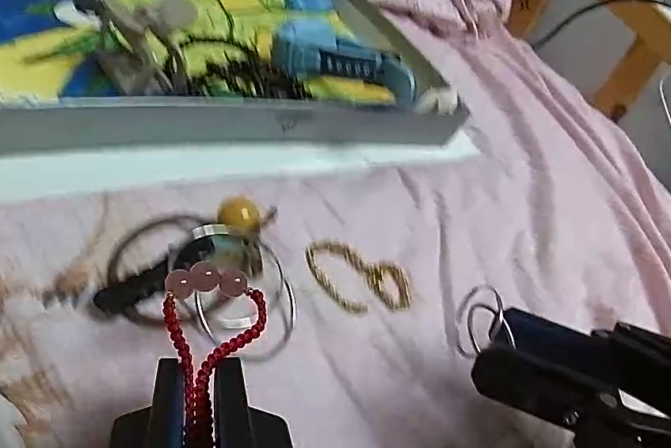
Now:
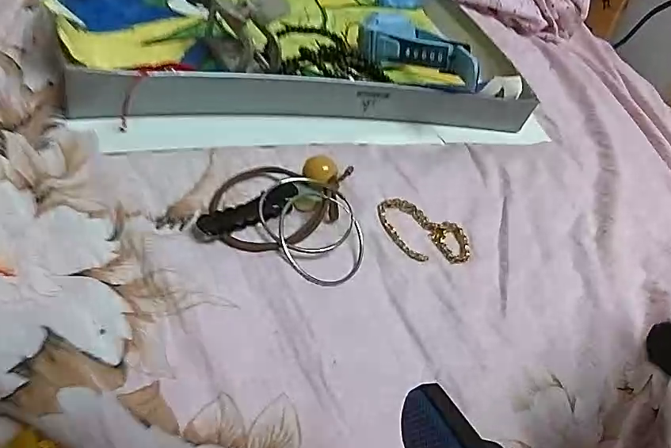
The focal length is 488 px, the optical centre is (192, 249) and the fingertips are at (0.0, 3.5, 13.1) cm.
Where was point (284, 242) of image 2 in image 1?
[201, 311]
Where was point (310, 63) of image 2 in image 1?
[219, 80]
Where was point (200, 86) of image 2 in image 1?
[90, 115]
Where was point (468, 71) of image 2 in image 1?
[402, 87]
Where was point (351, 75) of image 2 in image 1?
[267, 93]
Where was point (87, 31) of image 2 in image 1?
out of view
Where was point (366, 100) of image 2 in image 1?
[285, 123]
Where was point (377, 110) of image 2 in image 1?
[296, 132]
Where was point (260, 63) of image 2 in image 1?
[160, 82]
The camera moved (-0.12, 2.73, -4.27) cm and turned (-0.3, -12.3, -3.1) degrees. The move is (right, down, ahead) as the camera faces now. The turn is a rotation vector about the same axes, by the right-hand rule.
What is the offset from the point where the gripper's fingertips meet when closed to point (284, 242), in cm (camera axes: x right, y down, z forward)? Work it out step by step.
Same point in image 1: (201, 311)
Lens distortion: small
With the camera's turn undone = (201, 311) rotated by (0.3, 12.3, 3.1) degrees = (304, 313)
Parallax in y = 313 - 242 = 71 px
Pixels from centre = 313 - 249 = 64 px
Depth = (focal length * move down - pixels from centre * move ahead) / parallax = (488 * 2.73 - 64 * (-4.27)) / 71 = (1332.24 - (-273.28)) / 71 = 1605.52 / 71 = 22.6 cm
Right of the camera = (x - centre x) * depth / focal length = (284 - 192) * 22.6 / 488 = 4.3 cm
Down from the camera = (y - centre y) * depth / focal length = (242 - 249) * 22.6 / 488 = -0.3 cm
Offset = (right, down, depth) - fingertips = (4.3, -0.3, 22.6) - (0.0, 3.5, 13.1) = (4.3, -3.8, 9.5) cm
Between the fingers? no
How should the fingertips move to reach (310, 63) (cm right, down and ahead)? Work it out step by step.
Same point in image 1: (219, 80)
Lens distortion: too large to triangulate
Depth by eye: about 31.8 cm
Right of the camera: about 8.3 cm
Down from the camera: about -13.0 cm
Offset = (right, down, depth) - fingertips = (8.3, -13.0, 31.8) - (0.0, 3.5, 13.1) = (8.3, -16.5, 18.7) cm
Between the fingers? no
